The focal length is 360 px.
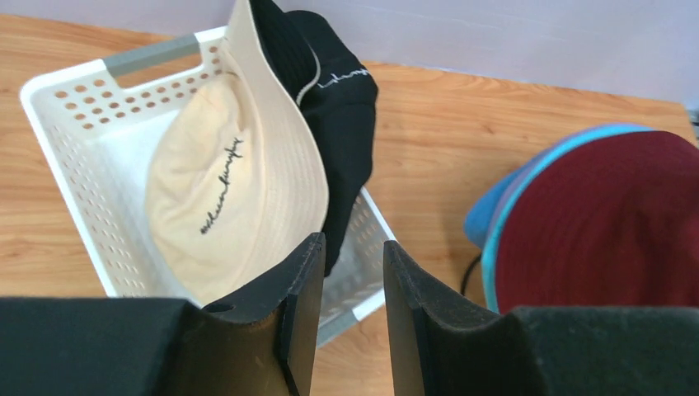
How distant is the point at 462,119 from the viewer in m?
0.479

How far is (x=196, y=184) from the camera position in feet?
1.024

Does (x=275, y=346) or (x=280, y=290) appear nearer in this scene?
(x=275, y=346)

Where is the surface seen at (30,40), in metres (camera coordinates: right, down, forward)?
(-0.346, -0.171, 0.375)

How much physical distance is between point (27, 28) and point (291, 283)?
1.595ft

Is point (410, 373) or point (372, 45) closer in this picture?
point (410, 373)

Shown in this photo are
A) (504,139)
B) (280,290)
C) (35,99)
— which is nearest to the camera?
(280,290)

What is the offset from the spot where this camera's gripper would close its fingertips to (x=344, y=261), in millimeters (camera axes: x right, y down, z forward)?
(-12, 46, 231)

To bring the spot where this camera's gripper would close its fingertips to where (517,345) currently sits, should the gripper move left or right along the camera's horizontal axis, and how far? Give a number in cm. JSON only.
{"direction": "right", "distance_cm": 1.6}

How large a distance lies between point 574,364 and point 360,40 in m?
0.459

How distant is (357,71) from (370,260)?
0.182 meters

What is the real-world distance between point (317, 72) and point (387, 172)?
0.167 meters

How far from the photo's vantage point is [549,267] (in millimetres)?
257

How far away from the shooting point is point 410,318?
0.244ft

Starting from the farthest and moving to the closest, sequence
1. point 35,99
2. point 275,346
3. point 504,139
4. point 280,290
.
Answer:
point 504,139 → point 35,99 → point 280,290 → point 275,346

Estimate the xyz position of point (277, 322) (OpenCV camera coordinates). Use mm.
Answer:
(-14, 22, 64)

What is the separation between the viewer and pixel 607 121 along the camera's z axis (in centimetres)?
54.5

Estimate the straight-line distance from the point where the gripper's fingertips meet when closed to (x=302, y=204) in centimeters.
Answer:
12.4

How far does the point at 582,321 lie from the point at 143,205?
1.273ft

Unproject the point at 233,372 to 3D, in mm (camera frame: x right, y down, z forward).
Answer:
(-17, 24, 49)

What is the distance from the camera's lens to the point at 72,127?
31.3 centimetres

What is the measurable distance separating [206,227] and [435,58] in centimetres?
36.1

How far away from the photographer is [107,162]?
0.350 meters

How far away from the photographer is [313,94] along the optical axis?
28.6cm

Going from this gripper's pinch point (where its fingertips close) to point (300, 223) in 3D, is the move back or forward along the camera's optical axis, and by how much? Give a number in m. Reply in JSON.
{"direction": "forward", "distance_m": 0.117}

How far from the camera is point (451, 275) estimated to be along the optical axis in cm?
40.3
